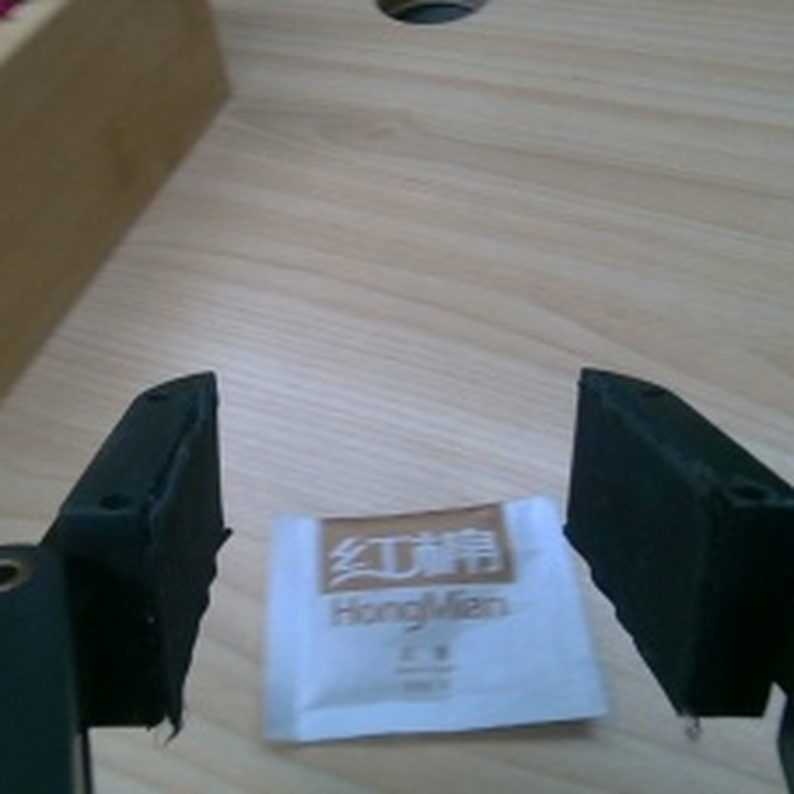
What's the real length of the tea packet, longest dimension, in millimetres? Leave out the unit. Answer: 71
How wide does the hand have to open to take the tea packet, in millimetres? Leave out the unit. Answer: 50
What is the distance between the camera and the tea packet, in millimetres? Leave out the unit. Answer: 172
